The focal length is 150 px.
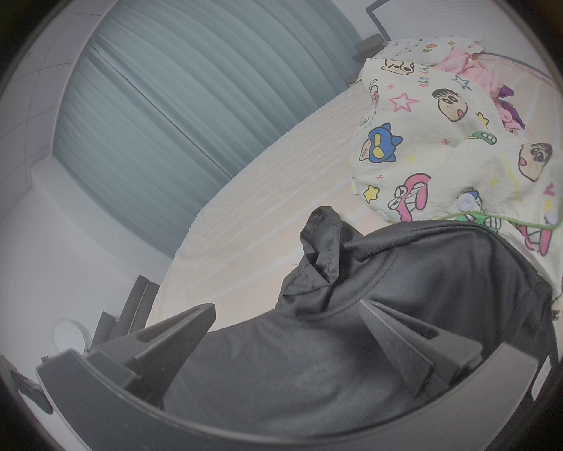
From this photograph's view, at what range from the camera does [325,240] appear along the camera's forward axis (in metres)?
0.163

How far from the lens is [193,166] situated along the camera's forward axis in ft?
4.242

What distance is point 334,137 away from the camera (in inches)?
15.22

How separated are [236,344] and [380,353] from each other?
0.170 metres

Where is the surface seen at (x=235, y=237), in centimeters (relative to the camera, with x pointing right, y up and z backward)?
(-11.7, -3.1, -38.9)

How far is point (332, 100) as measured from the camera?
0.764 meters

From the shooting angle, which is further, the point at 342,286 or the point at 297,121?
the point at 297,121

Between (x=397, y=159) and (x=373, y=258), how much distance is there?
10.0 cm

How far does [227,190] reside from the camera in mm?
913

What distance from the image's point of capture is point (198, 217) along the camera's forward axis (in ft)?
3.589

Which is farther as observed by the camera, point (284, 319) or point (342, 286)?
point (284, 319)

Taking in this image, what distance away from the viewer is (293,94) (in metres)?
1.008

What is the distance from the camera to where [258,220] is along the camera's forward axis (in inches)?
14.34

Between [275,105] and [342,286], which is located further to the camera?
[275,105]

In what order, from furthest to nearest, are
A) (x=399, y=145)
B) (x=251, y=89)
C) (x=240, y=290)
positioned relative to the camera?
1. (x=251, y=89)
2. (x=240, y=290)
3. (x=399, y=145)

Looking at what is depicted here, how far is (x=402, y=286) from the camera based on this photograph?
0.094 meters

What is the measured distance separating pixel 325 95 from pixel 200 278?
1483 mm

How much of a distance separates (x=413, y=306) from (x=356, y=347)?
54mm

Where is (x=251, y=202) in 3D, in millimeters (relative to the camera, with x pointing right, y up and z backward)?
(-91, 69, -470)

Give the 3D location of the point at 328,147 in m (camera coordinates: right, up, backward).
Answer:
(0.121, 0.199, -0.368)

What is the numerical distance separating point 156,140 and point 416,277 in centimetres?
179.6

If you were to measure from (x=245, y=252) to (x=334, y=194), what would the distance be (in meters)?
0.205

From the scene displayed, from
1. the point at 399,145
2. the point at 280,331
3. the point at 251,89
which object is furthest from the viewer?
the point at 251,89
